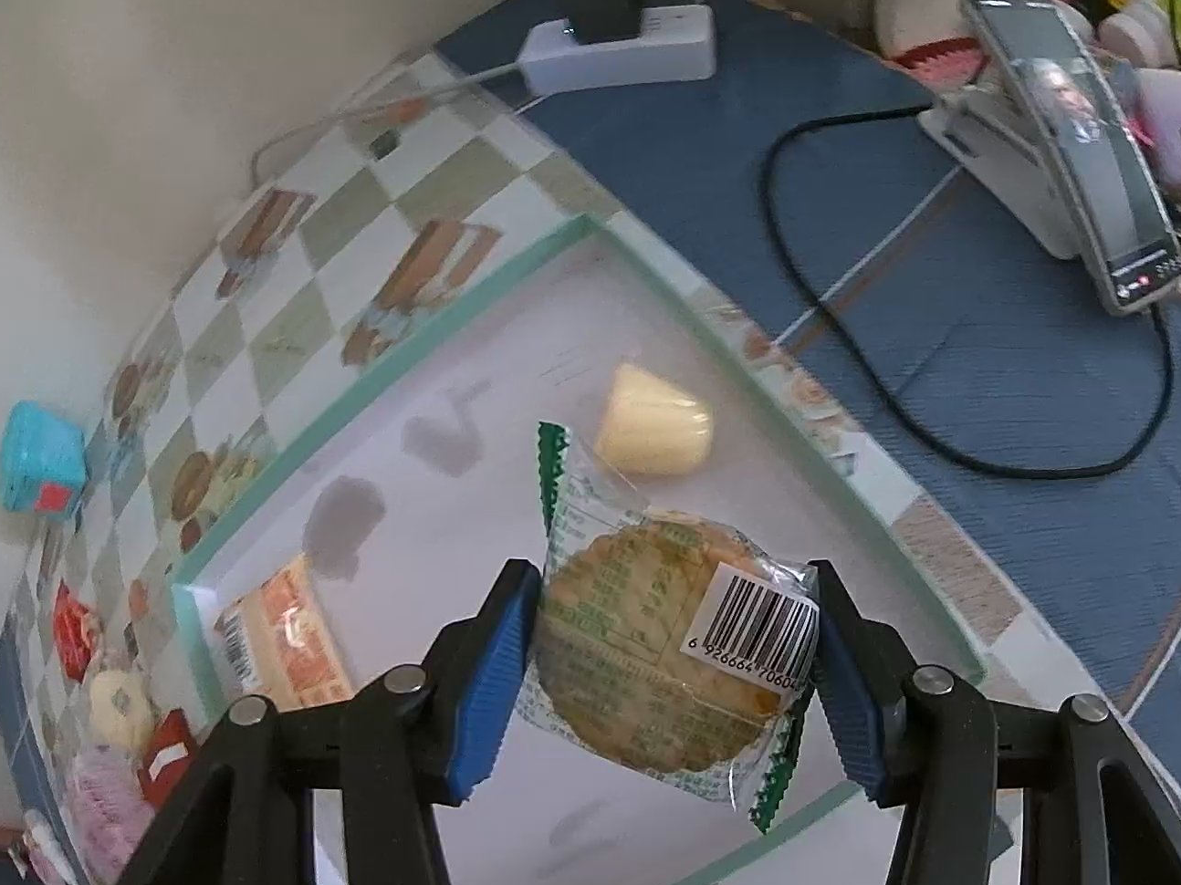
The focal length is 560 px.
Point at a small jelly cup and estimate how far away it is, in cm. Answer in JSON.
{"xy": [652, 423], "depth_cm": 18.4}
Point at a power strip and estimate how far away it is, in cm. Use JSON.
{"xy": [623, 45], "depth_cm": 27.0}
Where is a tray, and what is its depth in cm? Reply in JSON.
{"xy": [397, 362], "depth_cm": 22.4}
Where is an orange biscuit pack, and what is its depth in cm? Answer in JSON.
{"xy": [286, 633], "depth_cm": 18.4}
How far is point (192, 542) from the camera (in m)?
0.247
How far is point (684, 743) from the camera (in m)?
0.094
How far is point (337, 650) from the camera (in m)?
0.201
